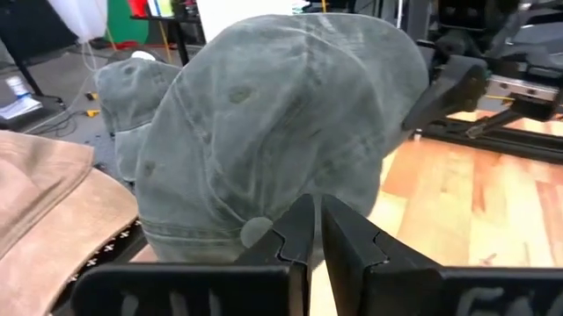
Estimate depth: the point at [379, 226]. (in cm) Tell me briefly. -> Approximately 44.4 centimetres.
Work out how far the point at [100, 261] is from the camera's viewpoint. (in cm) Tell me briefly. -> Roughly 24.0 centimetres from the viewpoint.
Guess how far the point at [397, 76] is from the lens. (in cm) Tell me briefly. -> Roughly 23.4 centimetres.
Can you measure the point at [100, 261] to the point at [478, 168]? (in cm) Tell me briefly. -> Roughly 61.0 centimetres.
